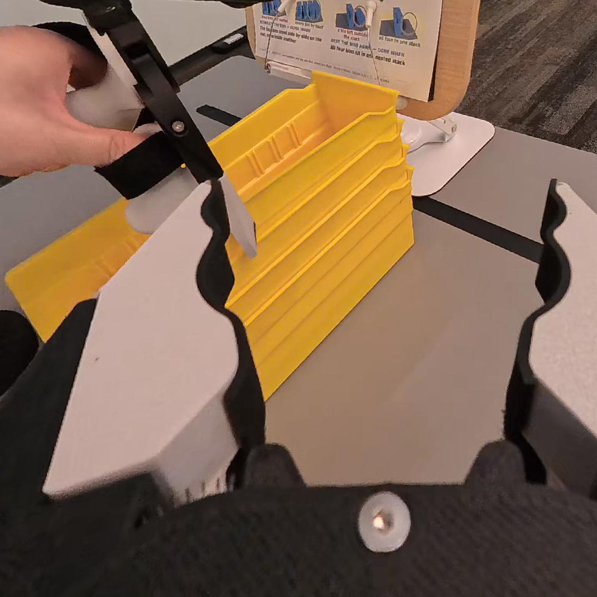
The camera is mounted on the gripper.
[request] Check if the point at column 19, row 426 is closer to camera than the point at column 352, row 210.
[reply] yes
[request] From the viewpoint of this shot, is the point at column 87, row 250 under 180 mm away?
[reply] no
[request] distance from camera to the point at column 171, row 253?
[reply] about 104 mm
[request] How far away does the point at column 534, row 77 sit from the point where this was shot?
[reply] about 1705 mm
[request] Tell me how far into the scene the point at column 34, row 238 sits, measured from the camera.
[reply] about 712 mm
[request] Compute the depth of the point at column 144, row 55 in camera coordinates.
[reply] about 227 mm
